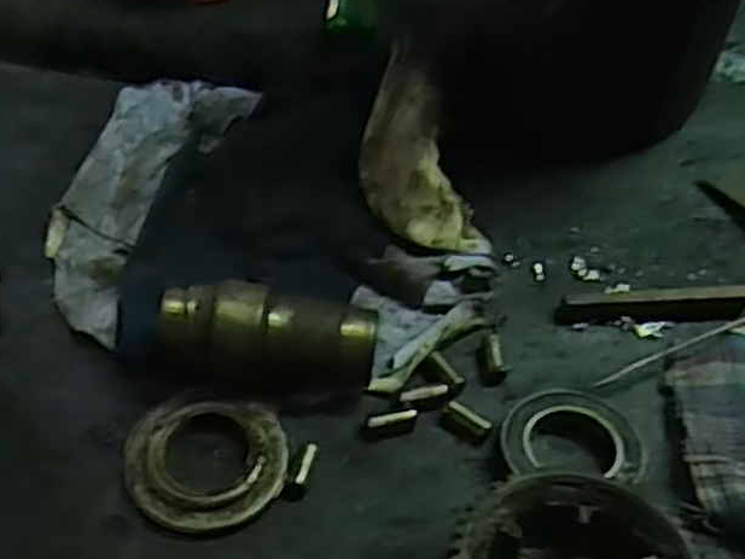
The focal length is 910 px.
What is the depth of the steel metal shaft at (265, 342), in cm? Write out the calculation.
Endpoints: (158, 316), (374, 359)
Real span ≈ 7.0 cm
Span in the image = √((374 − 158)² + (359 − 316)²) = 220 px
Distance = focal length × real span ÷ span in the image = 910 × 7.0 ÷ 220 = 29.0 cm
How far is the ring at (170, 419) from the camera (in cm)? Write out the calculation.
Endpoints: (123, 462), (289, 462)
Real span ≈ 5.1 cm
Span in the image = 289 − 123 = 166 px
Distance = focal length × real span ÷ span in the image = 910 × 5.1 ÷ 166 = 28.0 cm
